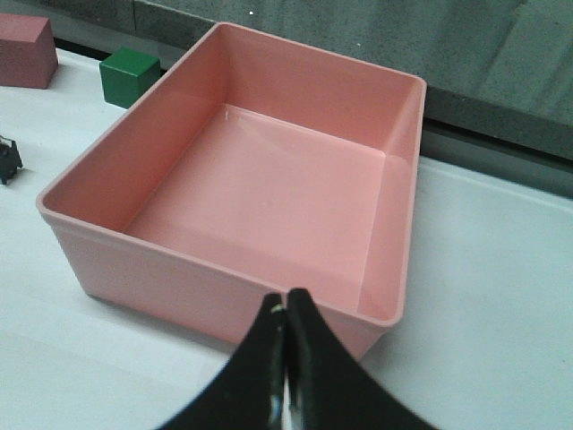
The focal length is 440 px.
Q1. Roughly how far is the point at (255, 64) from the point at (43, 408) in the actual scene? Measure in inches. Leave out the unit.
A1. 15.3

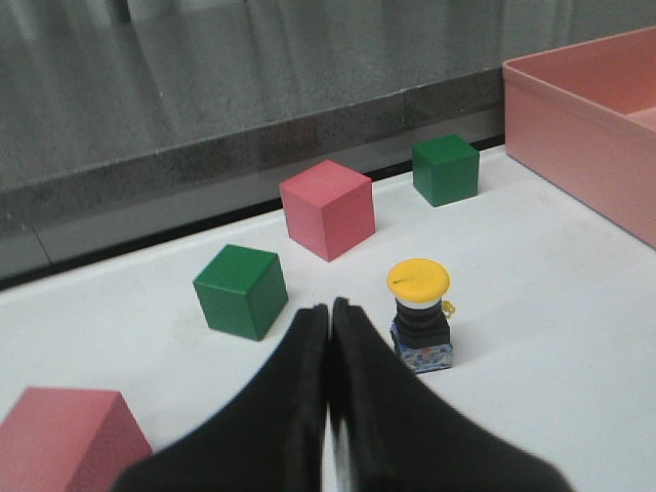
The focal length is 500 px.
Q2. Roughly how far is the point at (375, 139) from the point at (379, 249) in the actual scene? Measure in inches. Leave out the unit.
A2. 5.1

